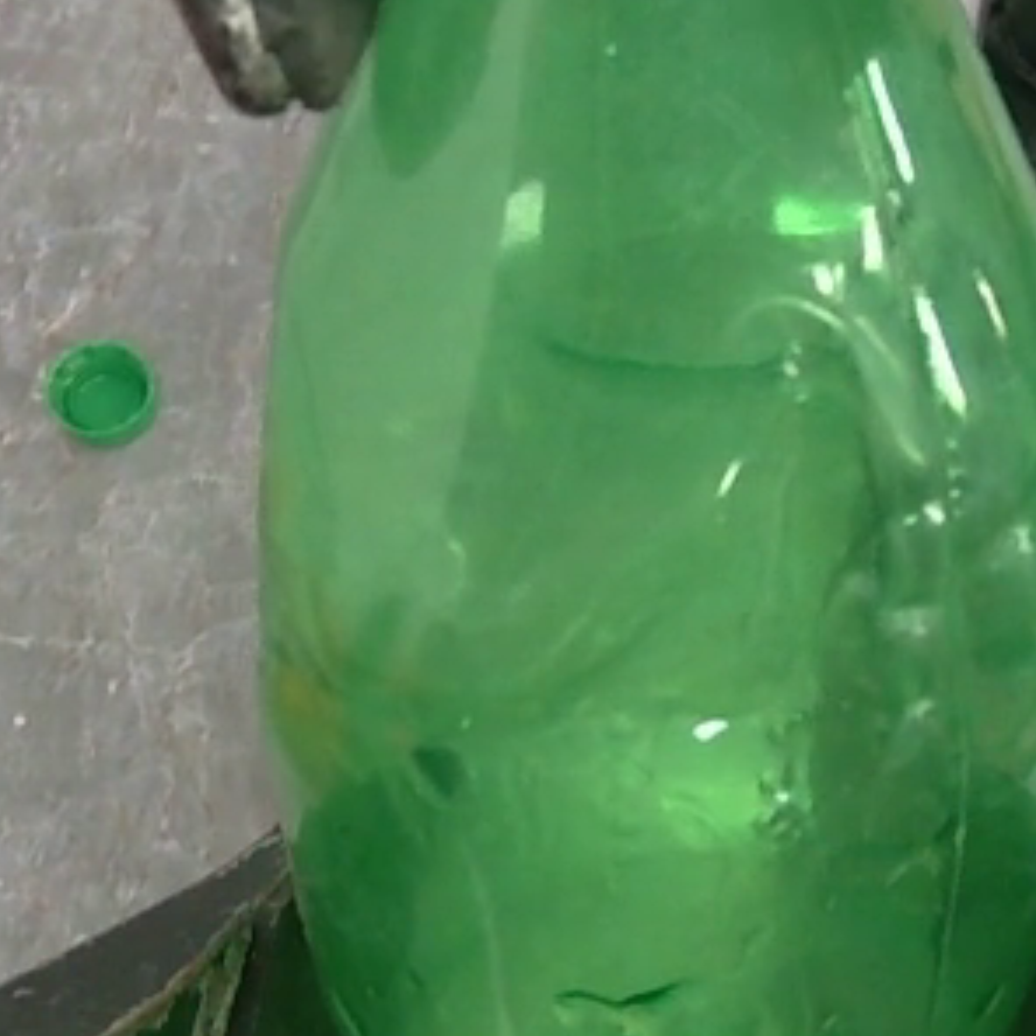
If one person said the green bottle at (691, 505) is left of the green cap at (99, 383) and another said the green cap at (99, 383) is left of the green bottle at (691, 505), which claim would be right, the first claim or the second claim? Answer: The second claim.
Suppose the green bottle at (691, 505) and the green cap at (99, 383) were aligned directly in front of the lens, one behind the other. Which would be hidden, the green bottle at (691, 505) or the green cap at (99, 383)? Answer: The green cap.
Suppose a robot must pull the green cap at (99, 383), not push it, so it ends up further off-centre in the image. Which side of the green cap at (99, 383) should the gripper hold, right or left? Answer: Left.
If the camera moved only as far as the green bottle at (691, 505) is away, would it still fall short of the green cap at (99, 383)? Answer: Yes.
